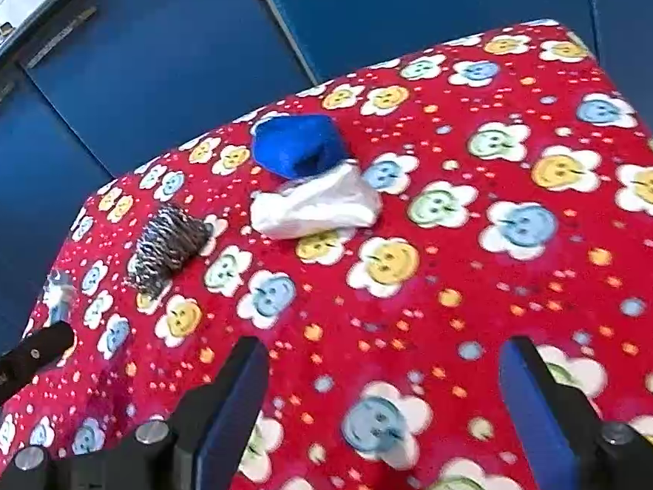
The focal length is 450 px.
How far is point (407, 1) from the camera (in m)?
0.578
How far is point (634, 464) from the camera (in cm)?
6.3
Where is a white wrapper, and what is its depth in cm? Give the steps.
Position in the image: (333, 199)
Edge pixels: (250, 210), (375, 191)
Size in pixels = sqrt((375 - 250)**2 + (210 - 191)**2) = 126 px
Physical size ~ 7.6 cm
Depth = focal length * physical size / size in pixels = 450 * 7.6 / 126 = 27.1 cm
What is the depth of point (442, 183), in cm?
26.7
